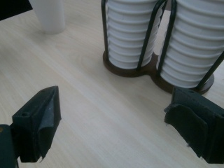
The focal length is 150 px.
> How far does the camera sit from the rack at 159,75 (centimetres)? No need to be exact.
about 27 centimetres
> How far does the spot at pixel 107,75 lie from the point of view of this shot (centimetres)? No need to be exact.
about 29 centimetres
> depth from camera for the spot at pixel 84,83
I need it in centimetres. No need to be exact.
about 28 centimetres
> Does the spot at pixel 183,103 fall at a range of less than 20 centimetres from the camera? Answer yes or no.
yes
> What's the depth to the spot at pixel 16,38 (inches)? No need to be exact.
about 16 inches
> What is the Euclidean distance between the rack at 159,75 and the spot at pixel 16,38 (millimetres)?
about 386 millimetres
